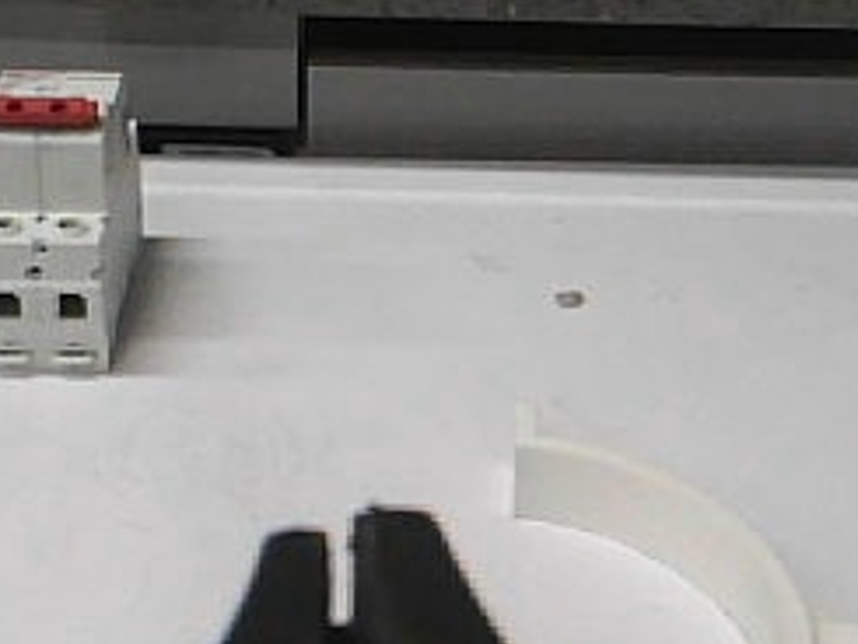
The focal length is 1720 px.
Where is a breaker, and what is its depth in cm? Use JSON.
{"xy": [54, 229], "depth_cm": 45.6}
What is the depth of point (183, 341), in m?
0.489
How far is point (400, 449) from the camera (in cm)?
44.4
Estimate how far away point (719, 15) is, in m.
0.543
